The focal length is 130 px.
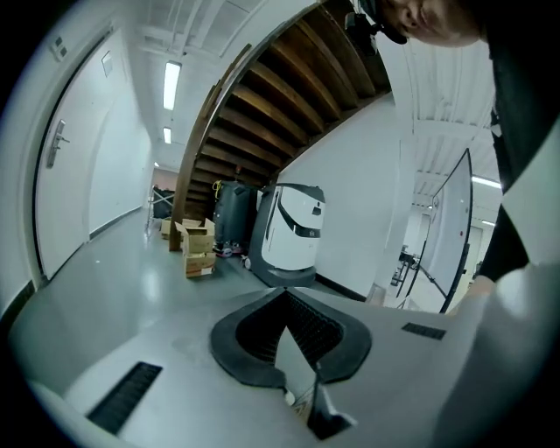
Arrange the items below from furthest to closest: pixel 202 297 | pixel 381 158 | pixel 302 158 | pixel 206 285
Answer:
pixel 302 158 → pixel 381 158 → pixel 206 285 → pixel 202 297

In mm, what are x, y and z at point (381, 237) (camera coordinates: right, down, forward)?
(1002, 147, 1148)

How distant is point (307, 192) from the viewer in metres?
1.238

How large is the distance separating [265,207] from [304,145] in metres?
1.139

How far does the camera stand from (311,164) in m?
1.827

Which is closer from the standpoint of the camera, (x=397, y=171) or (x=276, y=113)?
(x=397, y=171)

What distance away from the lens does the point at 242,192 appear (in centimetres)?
176.0

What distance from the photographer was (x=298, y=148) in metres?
1.839

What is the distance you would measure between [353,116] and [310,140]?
2.314ft

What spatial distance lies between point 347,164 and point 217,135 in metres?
1.617

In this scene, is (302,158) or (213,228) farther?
(302,158)

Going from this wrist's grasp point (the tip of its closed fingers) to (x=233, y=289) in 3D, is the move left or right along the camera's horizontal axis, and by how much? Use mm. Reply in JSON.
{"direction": "left", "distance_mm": 461}

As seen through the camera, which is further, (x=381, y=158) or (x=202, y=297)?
(x=381, y=158)

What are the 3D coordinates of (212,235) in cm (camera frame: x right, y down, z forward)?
(-73.1, 13.3, 127.0)

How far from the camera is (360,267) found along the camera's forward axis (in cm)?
125.4

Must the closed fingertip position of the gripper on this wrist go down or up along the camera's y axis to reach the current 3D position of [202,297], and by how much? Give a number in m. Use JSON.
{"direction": "down", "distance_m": 0.535}

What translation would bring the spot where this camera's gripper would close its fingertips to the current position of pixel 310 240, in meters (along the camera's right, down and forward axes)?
(0.269, 0.120, 1.195)

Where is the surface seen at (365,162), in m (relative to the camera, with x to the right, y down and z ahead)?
(0.951, -0.701, 1.297)

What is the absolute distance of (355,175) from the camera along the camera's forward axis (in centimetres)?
137.4

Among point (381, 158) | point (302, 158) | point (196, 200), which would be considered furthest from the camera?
point (196, 200)

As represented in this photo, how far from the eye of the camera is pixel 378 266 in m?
1.136

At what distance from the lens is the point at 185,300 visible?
2.498 feet

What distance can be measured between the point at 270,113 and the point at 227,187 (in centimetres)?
107.7

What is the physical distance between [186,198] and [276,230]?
2108 millimetres

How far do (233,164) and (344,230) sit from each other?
178.1cm

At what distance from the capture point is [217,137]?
4.336ft

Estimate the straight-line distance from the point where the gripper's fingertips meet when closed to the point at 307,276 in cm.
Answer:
132.7
